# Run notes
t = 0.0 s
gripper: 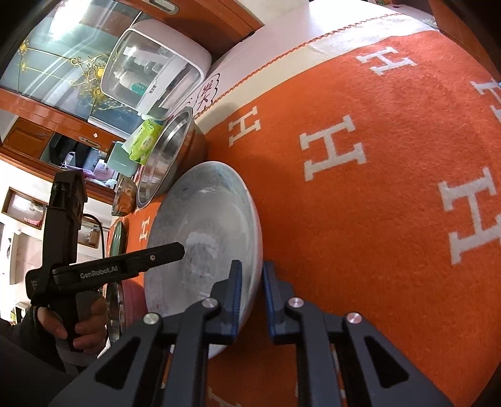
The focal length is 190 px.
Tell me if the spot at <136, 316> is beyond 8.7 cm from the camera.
Yes.
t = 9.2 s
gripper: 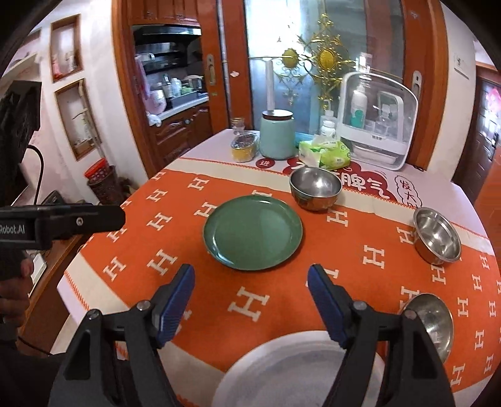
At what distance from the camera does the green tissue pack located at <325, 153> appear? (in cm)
46.3
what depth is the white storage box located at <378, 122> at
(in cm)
44.9
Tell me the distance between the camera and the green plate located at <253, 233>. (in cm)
34.8
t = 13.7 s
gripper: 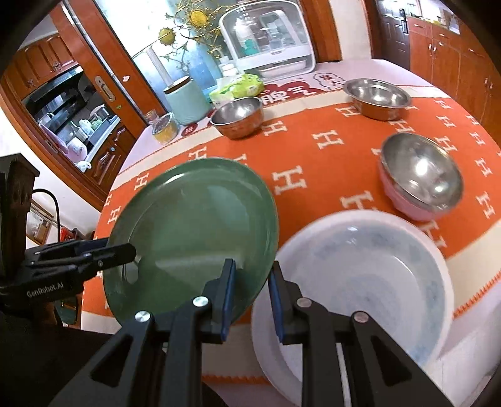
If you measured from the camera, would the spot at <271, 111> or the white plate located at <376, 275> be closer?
white plate located at <376, 275>
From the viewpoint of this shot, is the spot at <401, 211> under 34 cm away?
Yes.
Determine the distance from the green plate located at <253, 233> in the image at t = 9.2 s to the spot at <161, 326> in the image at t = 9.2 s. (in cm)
28.7
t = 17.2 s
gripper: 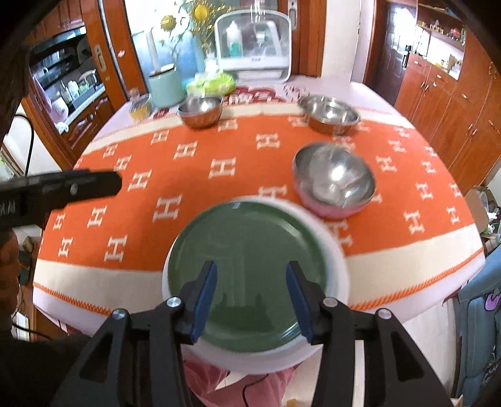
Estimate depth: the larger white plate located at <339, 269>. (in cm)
20.8
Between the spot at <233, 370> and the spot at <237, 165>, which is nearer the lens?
spot at <233, 370>
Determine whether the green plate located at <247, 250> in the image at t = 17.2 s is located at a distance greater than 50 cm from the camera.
No.
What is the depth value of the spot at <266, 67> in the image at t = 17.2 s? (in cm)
51.2
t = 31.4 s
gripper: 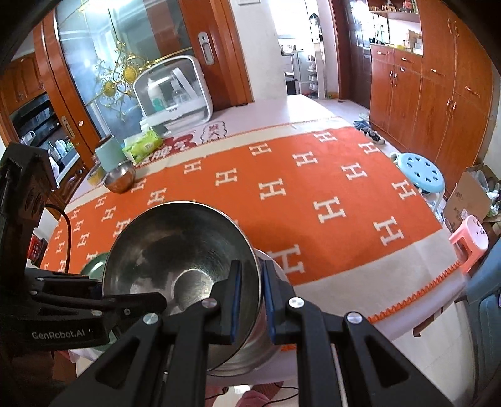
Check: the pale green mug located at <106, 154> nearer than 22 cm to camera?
No.
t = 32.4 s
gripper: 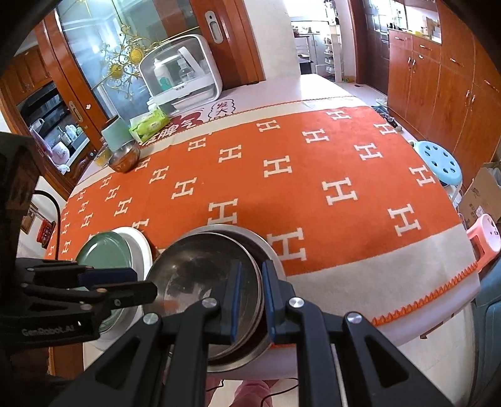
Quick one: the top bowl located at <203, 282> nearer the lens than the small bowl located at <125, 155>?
Yes.
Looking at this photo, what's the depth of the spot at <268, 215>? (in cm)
25.9
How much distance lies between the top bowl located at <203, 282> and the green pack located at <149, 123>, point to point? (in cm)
61.6
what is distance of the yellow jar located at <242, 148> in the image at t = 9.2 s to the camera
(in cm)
52.7
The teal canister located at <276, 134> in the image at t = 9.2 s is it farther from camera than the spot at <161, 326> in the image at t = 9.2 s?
Yes.
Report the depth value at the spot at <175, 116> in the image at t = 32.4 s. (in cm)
62.5
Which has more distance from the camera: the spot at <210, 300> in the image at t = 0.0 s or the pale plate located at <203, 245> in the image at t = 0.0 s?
pale plate located at <203, 245> in the image at t = 0.0 s
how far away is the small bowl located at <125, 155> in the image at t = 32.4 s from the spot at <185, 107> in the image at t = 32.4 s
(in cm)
33.1
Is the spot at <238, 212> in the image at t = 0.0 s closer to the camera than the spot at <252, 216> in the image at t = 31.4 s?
Yes.
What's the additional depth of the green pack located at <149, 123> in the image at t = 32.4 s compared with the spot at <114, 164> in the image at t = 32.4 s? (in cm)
13.2
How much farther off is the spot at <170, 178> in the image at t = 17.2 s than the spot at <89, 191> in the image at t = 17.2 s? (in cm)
24.6
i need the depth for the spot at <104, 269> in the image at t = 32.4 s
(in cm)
12.8
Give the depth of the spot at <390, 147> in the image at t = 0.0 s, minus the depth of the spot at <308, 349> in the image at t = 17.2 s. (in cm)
-7.2
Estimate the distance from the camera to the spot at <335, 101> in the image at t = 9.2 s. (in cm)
56.2
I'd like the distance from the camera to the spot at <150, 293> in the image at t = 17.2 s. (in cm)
21.9
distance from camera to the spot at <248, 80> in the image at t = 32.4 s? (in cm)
65.8
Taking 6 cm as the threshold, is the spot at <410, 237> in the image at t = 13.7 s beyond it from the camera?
Yes.
